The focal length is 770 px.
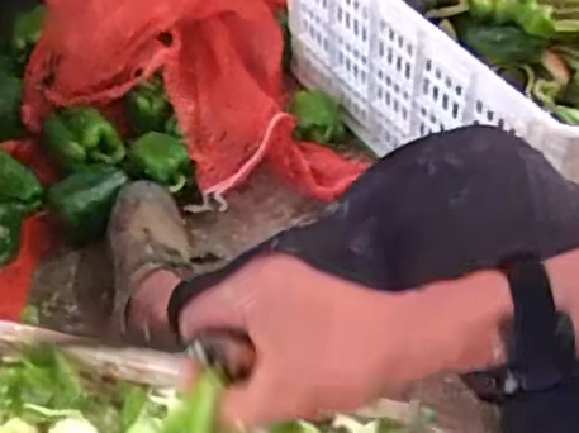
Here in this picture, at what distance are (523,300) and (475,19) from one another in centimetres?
69.3

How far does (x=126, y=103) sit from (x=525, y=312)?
31.46 inches

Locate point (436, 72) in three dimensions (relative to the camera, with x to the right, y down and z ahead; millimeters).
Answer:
(163, -159, 849)

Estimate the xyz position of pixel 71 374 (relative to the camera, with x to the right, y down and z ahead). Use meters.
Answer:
(-0.179, 0.129, 0.644)

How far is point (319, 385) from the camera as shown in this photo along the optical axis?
41.6 cm

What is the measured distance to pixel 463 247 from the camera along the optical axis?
1.898 feet

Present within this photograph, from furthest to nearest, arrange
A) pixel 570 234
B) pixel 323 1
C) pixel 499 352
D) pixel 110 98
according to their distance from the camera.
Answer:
pixel 110 98, pixel 323 1, pixel 570 234, pixel 499 352

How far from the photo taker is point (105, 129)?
3.404ft

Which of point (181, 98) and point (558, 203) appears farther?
point (181, 98)

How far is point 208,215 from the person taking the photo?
102.1cm

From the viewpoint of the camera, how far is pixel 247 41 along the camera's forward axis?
1098 mm

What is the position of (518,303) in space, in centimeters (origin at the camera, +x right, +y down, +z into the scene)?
(12.0, 4.5, 40.1)

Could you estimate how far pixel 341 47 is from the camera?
100.2cm

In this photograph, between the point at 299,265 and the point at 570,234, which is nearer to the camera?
the point at 299,265

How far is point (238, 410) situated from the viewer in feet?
1.393

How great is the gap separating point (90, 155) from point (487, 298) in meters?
0.759

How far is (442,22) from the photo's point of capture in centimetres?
104.8

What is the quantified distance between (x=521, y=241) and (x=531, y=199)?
33mm

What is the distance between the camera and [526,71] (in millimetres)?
978

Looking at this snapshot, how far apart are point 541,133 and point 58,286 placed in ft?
2.023

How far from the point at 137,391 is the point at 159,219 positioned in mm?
372

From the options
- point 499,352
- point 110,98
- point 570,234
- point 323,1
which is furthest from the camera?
point 110,98
